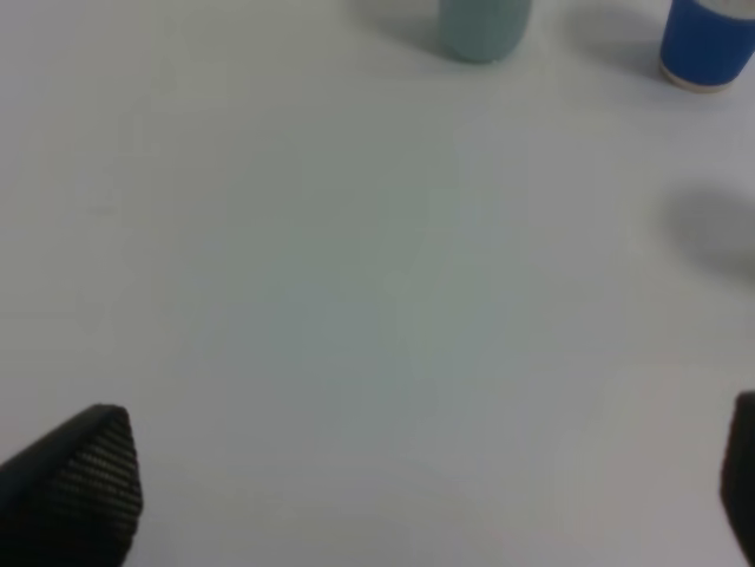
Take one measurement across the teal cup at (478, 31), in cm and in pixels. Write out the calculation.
True span ~ 5.5 cm
Endpoints: (437, 31), (524, 31)
Apparent span = 524 - 437 = 87 px
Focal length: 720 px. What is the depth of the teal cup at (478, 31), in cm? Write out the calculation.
Distance from the camera = focal length * true span / apparent span = 720 * 5.5 / 87 = 45.5 cm
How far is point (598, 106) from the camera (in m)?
0.448
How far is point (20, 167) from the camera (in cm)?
41.4
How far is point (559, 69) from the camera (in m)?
0.471
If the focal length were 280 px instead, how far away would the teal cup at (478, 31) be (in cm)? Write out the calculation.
Distance from the camera = focal length * true span / apparent span = 280 * 5.5 / 87 = 17.7 cm
